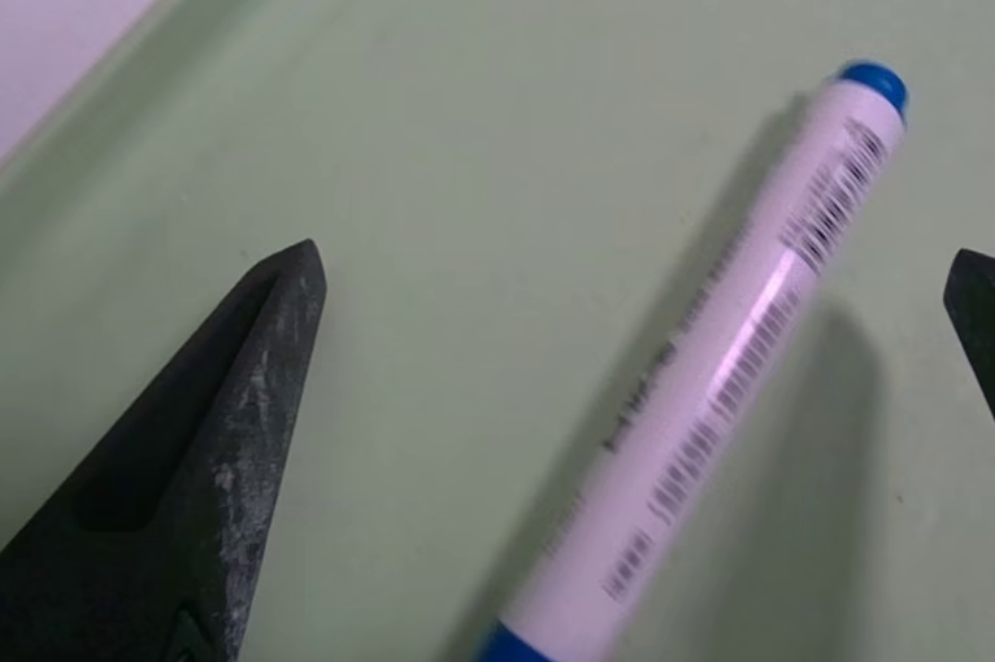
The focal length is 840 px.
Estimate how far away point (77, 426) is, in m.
0.126
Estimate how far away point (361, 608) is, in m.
0.124
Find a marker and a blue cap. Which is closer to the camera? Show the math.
Marker: pixel (563, 621), depth ≈ 11.6 cm
Blue cap: pixel (863, 73), depth ≈ 14.4 cm
Comparison: 11.6 < 14.4
Closer: marker
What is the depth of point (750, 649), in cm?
12.7
